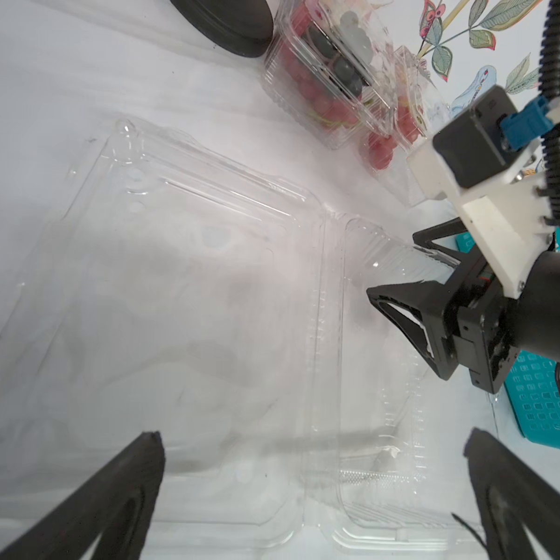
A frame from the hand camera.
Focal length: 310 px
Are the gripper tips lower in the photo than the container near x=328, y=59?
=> yes
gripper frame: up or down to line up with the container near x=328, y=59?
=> up
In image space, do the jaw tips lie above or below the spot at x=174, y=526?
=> above
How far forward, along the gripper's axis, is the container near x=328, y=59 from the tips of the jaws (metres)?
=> 0.231 metres
